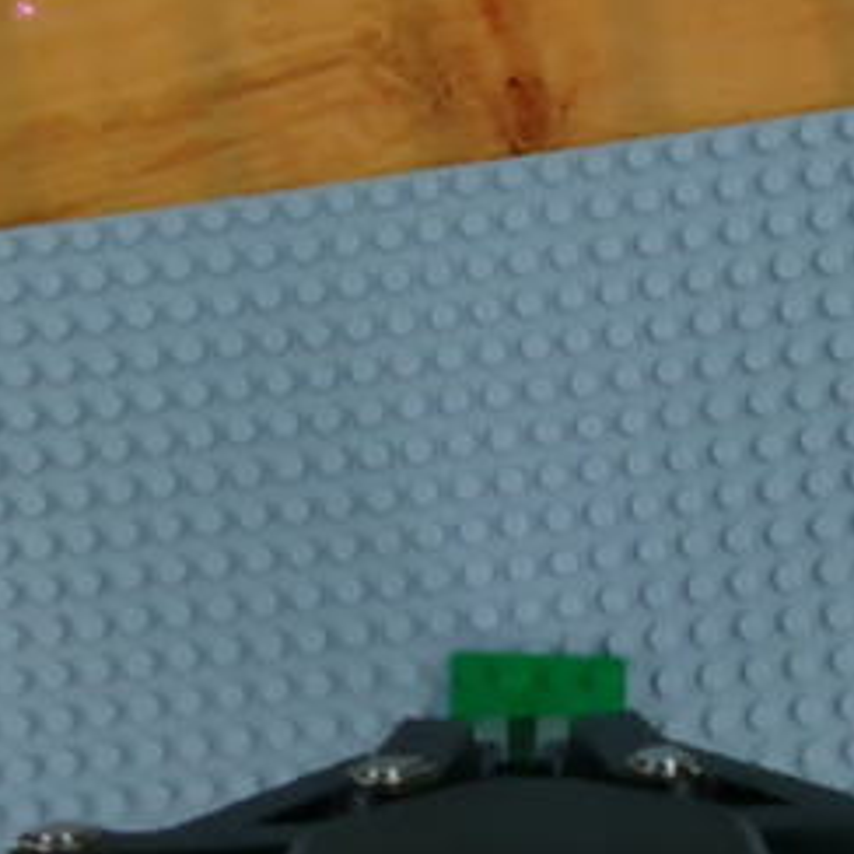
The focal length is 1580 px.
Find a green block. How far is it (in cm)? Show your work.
Position in the image: (509, 684)
Edges: (453, 686), (624, 686)
Apparent size = 624 - 453 = 171 px
Physical size ≈ 3.0 cm
Depth = focal length × physical size / apparent size = 1580 × 3.0 / 171 = 27.7 cm
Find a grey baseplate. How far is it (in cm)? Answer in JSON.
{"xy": [145, 470], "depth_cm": 28.8}
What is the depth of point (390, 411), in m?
0.286
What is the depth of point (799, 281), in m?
0.284
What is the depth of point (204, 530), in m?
0.285
